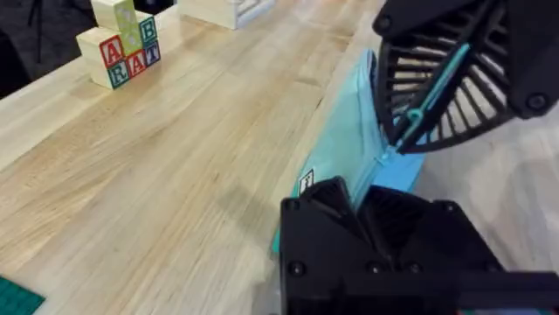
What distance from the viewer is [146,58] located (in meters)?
0.41

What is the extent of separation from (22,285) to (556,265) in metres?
0.42

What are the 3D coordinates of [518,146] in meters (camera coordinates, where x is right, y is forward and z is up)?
(0.291, 0.383, 0.017)

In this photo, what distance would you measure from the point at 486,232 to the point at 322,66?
296 mm

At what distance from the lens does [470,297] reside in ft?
0.33

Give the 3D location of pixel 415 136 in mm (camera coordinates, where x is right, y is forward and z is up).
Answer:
(75, 173, 13)

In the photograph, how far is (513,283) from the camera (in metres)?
0.10

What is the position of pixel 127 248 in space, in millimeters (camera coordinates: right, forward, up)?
(-113, 242, -67)

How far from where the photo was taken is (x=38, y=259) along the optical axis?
229 mm

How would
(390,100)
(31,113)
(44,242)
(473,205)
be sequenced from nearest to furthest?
(390,100)
(44,242)
(473,205)
(31,113)

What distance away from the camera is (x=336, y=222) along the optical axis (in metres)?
0.16

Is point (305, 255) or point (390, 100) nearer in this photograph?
point (305, 255)

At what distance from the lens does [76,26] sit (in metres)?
2.19

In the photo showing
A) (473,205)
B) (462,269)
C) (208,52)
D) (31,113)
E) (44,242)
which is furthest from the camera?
(208,52)

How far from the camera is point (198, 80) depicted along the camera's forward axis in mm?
410

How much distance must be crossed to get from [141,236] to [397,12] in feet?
0.76

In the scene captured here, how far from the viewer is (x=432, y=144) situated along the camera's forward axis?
0.17 m

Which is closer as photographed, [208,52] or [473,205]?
[473,205]

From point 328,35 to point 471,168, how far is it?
0.32m

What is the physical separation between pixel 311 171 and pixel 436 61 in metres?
0.10

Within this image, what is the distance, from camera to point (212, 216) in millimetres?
270

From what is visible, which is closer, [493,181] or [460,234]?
[460,234]

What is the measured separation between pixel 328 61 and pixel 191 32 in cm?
21.9
